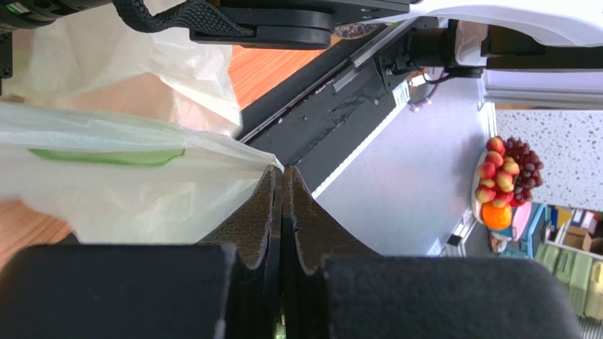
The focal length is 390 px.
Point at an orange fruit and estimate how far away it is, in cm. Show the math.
Location: (496, 215)
Endpoints: (481, 214), (511, 218)
Apparent size = sqrt((511 - 481)^2 + (218 - 214)^2) = 30 px
Real size: about 7.6 cm
Distance = focal length * real size / apparent size = 390 * 7.6 / 30 = 98.8 cm
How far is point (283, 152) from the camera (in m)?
0.474
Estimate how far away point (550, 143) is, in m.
2.272
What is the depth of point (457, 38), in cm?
51.0
